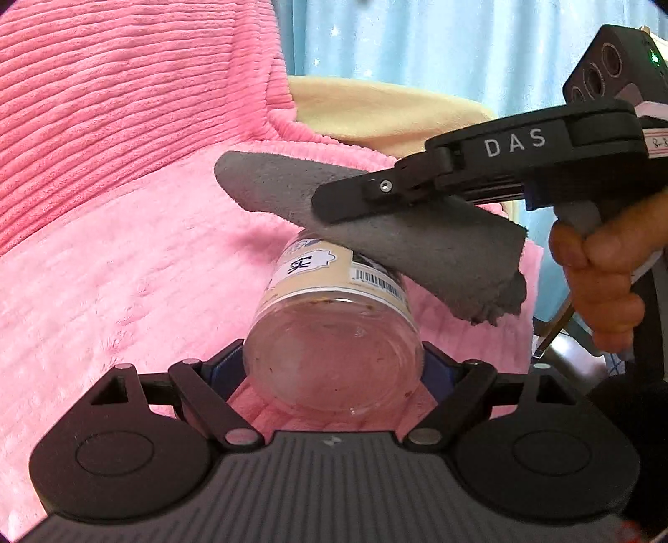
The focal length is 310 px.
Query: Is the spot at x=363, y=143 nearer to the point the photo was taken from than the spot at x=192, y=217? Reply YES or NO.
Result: NO
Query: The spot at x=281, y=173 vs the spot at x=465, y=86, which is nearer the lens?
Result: the spot at x=281, y=173
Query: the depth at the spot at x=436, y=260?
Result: about 14 cm
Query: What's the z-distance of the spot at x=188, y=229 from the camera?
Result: about 31 cm
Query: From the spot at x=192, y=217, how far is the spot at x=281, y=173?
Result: about 22 cm
